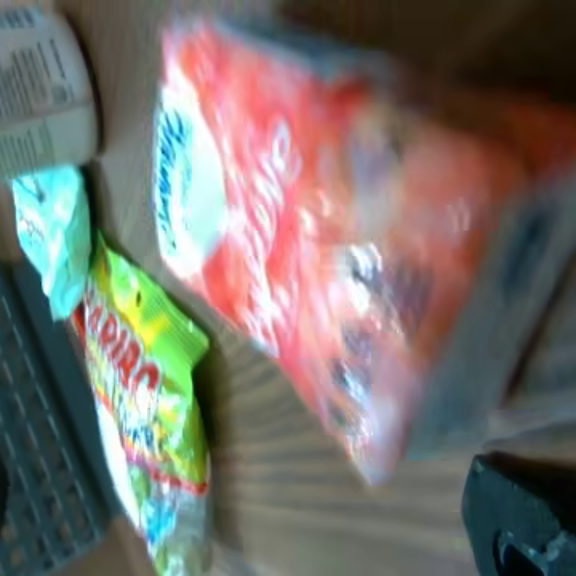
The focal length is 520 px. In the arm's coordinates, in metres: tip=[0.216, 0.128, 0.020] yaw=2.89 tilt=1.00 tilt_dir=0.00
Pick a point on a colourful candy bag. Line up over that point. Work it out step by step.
Colourful candy bag: at (144, 343)
Where the gripper would land: (389, 388)
Error right in the picture ≈ -0.115 m
Error up in the picture ≈ -0.069 m (measured parallel to the ground, though from here the point appears above the landing spot)
Picture right, in the arm's axes = (cos(yaw), sin(yaw)) = (cos(2.89), sin(2.89)) = (-0.969, 0.249)
Picture up, in the arm's axes = (-sin(yaw), cos(yaw)) = (-0.249, -0.969)
Move = error right · picture right + error up · picture up = -0.115 · (-0.969, 0.249) + (-0.069) · (-0.249, -0.969) = (0.129, 0.038) m
New position = tip + move = (0.216, 0.128) + (0.129, 0.038) = (0.345, 0.166) m
Length of the move = √(0.129² + 0.038²) = 0.134 m
Lined up already (within 0.02 m)? 0.134 ≥ 0.02, so no
